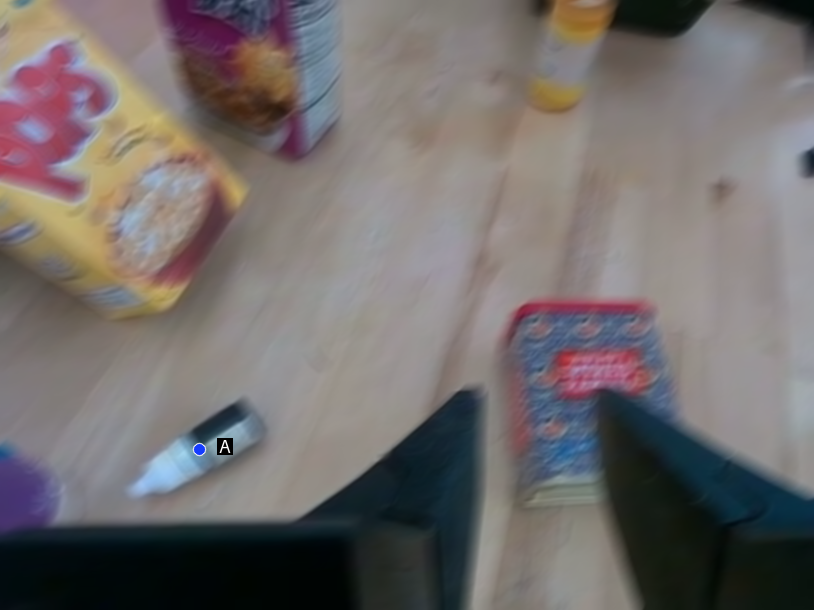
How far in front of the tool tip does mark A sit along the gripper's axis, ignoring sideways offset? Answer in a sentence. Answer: The forward offset of mark A from the gripper's fingertips along the approach axis is 8.5 centimetres.
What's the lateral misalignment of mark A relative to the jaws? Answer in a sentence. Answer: The arm's lateral step to align the jaws with mark A is 12.1 centimetres left.
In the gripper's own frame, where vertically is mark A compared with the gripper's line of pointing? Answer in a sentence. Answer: The vertical component of mark A's offset from the gripper axis, in the wrist image, is 6.9 centimetres down.
